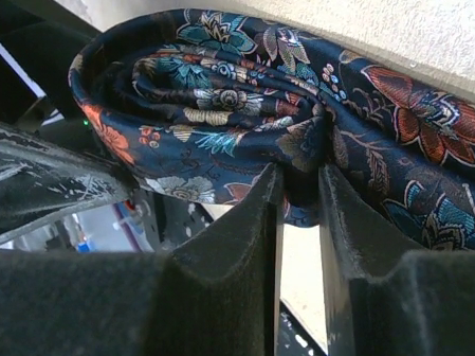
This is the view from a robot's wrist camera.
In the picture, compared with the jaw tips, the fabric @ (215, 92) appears higher.
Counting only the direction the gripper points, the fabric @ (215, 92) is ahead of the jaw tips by 2 cm.
